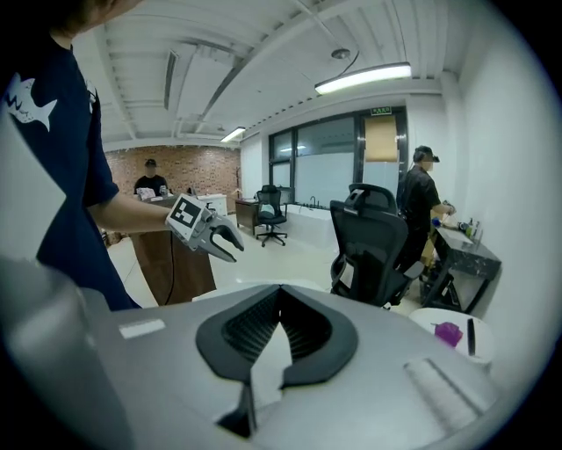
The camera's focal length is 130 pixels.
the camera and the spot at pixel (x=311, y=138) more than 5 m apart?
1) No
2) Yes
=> 1
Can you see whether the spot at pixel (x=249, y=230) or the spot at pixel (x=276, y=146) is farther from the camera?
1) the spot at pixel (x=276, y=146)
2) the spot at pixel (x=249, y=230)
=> 1
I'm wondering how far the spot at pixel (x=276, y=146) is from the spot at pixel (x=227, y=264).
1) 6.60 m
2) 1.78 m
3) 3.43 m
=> 3
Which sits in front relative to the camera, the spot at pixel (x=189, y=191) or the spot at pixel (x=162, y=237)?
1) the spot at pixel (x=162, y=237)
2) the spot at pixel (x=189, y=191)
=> 1
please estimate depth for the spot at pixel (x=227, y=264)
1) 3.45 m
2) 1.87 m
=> 2
